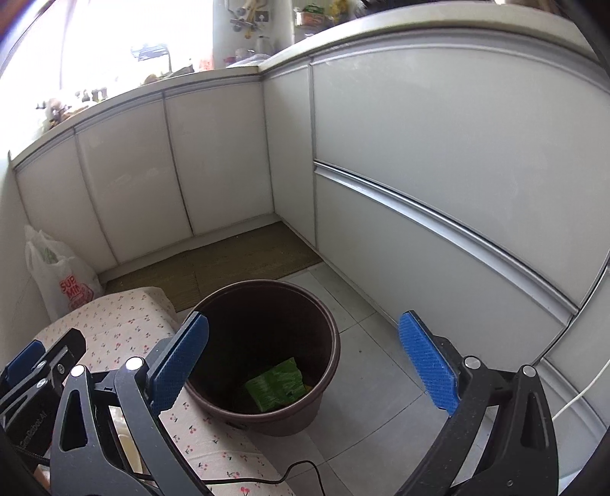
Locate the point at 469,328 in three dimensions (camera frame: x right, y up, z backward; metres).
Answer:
(0.303, -0.147, -0.341)

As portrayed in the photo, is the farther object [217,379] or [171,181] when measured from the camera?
[171,181]

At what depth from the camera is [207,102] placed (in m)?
0.715

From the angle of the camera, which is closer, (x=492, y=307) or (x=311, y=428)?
(x=492, y=307)

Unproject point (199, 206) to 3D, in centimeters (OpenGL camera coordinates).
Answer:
(-45.0, 18.2, -91.5)

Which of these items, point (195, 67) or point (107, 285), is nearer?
point (107, 285)

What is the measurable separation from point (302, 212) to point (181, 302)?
555 mm

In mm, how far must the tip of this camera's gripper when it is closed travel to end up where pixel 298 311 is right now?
298

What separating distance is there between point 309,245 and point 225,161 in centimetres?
49.9

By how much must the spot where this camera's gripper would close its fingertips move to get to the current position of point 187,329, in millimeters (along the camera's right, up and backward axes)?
(-51, 3, 43)

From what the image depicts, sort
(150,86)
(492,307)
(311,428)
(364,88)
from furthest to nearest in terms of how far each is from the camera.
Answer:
(150,86)
(311,428)
(364,88)
(492,307)

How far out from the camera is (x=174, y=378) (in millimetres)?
68

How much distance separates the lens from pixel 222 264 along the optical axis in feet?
3.039

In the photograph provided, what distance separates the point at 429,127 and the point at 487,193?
0.140 meters

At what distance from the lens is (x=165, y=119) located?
66.5 cm

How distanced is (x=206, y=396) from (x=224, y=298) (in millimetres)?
181

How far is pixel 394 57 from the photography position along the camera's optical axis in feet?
0.951

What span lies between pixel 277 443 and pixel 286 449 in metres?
0.025

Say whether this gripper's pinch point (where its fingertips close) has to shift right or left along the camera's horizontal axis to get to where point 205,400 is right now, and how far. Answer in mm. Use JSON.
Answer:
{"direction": "left", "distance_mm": 130}

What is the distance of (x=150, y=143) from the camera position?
0.680 metres

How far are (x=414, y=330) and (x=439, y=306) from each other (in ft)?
1.279

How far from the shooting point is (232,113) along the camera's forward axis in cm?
78.9

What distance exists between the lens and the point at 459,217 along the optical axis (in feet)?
1.034

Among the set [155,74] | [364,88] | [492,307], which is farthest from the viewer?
[155,74]

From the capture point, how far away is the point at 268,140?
91.7 centimetres

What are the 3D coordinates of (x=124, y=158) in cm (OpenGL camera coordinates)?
(-68.8, 34.5, -64.4)

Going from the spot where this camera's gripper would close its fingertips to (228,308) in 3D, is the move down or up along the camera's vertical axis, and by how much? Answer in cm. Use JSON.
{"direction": "down", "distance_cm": 7.3}
